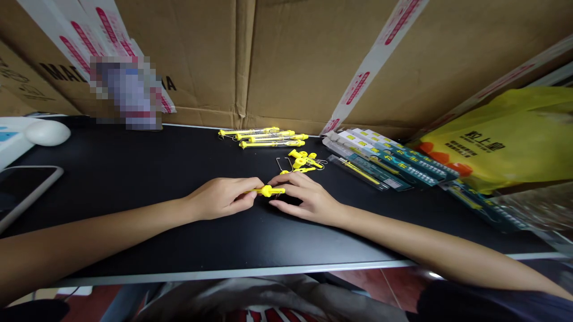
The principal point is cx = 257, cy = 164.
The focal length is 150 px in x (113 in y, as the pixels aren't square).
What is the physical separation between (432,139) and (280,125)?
400mm

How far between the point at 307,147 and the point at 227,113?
0.833ft

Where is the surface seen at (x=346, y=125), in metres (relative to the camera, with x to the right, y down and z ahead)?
(0.254, -0.147, 0.417)

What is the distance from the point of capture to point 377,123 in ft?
1.372

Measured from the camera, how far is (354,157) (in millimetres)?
363

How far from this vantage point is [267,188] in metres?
0.210

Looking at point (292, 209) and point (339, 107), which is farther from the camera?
point (339, 107)

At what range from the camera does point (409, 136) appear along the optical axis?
467 millimetres

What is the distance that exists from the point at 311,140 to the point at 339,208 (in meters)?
0.285

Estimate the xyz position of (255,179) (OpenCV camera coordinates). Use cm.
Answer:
(-0.3, 2.9, 20.7)

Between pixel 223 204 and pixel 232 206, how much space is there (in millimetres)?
13

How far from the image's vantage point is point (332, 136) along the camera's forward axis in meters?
0.382

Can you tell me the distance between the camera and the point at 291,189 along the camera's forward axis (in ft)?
0.714

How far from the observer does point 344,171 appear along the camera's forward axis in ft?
1.120

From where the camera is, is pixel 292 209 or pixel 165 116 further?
pixel 165 116

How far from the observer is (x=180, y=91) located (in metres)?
0.318

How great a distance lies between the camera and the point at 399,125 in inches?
16.81

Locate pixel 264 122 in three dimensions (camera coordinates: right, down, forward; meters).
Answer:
(0.019, -0.154, 0.405)

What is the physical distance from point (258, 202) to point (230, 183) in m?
0.076

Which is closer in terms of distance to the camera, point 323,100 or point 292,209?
point 292,209

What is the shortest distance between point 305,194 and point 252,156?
0.177m
